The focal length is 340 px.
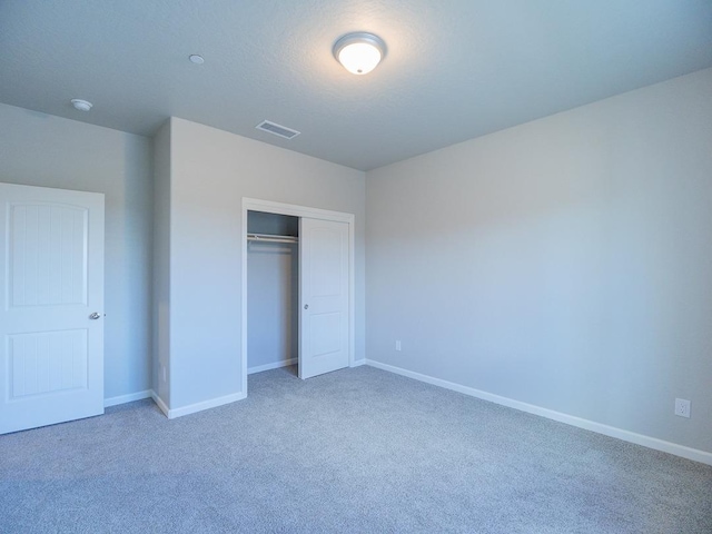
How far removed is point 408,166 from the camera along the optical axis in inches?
171

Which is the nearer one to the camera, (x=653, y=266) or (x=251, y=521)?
(x=251, y=521)

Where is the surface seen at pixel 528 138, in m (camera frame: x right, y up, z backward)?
(1.64, 1.22, -3.24)

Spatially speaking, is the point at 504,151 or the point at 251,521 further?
the point at 504,151

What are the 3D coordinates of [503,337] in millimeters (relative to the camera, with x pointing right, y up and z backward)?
(1479, -709, -3422)

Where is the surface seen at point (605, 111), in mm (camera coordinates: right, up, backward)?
(2045, 1270, -2791)

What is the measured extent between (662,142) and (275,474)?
3653 mm

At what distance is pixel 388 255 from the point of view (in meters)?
4.60

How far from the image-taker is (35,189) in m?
2.88

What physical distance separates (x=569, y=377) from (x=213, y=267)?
11.3 ft

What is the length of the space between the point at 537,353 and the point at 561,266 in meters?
0.83

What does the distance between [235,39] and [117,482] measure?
9.41 ft

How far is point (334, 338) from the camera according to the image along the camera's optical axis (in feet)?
14.9

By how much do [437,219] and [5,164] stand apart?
4.13m

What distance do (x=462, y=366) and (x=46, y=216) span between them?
4212 mm

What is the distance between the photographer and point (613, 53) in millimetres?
2221

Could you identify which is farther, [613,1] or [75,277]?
[75,277]

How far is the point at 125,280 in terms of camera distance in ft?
11.4

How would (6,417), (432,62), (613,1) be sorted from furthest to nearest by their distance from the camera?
(6,417)
(432,62)
(613,1)

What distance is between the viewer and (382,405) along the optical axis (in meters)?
3.40

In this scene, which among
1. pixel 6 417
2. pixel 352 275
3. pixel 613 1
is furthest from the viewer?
pixel 352 275

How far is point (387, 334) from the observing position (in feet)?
15.1

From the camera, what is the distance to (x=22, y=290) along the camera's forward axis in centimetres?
286
